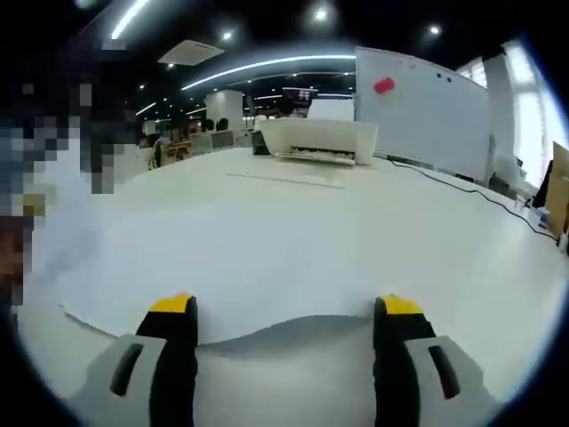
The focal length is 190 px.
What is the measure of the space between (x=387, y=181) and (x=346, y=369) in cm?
44.6

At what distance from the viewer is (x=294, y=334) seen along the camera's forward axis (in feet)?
0.320

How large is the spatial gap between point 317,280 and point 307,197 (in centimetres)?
18.0

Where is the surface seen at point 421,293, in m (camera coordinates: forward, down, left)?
(0.114, 0.063, -0.112)

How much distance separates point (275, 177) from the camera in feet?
1.343

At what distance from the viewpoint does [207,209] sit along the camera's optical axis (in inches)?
10.35

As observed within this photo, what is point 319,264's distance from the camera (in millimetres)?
158

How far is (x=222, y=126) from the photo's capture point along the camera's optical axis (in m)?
2.626

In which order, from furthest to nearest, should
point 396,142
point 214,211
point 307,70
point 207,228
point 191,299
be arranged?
point 307,70 → point 396,142 → point 214,211 → point 207,228 → point 191,299

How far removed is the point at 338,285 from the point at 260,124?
0.640m

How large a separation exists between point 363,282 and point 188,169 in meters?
0.604

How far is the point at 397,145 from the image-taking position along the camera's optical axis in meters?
0.766

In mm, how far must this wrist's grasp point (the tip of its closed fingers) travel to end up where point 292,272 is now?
24

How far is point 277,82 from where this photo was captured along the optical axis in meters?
4.212

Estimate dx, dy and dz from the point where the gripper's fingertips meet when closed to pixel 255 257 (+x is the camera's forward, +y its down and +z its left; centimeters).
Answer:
(3.9, -1.7, 3.8)

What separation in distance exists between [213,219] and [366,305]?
20.3 centimetres

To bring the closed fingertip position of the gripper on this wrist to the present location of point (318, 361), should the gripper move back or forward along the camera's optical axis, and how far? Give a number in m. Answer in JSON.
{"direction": "back", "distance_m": 0.048}

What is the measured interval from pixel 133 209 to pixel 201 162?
0.450 metres

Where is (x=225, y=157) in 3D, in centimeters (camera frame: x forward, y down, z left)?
(75.8, -25.6, 26.1)

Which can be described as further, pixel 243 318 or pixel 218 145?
pixel 218 145

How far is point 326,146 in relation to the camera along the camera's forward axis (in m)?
0.625

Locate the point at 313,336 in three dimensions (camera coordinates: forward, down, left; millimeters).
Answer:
(96, 73, -17)

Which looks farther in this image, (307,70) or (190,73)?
(307,70)

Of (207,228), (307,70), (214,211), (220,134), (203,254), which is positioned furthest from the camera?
(307,70)

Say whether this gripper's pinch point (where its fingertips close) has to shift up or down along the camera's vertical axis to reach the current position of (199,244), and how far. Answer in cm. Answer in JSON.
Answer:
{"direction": "up", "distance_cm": 2.5}

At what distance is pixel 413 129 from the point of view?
0.692 meters

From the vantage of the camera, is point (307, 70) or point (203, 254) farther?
point (307, 70)
